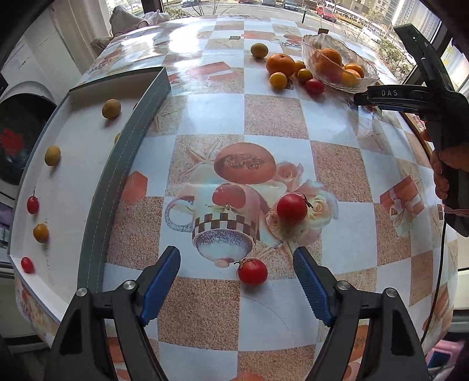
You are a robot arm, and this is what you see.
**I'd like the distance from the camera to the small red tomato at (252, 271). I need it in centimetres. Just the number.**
11.3

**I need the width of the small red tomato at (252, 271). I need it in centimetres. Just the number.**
2.1

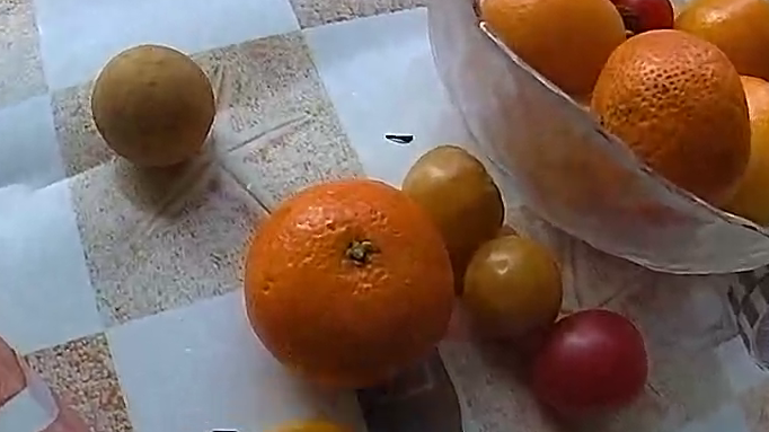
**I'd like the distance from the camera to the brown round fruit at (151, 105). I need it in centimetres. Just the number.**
13.8

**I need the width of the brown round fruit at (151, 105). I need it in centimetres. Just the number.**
2.6

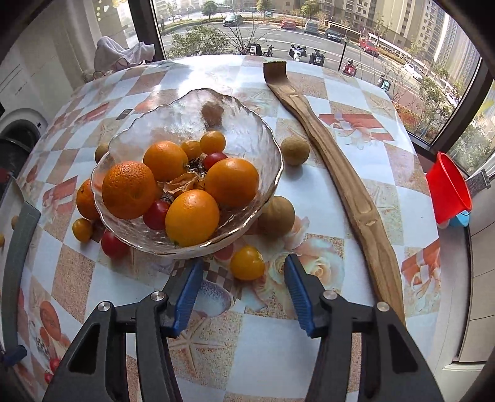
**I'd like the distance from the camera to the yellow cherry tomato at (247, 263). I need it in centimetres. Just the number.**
11.0

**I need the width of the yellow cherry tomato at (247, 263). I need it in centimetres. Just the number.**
2.2

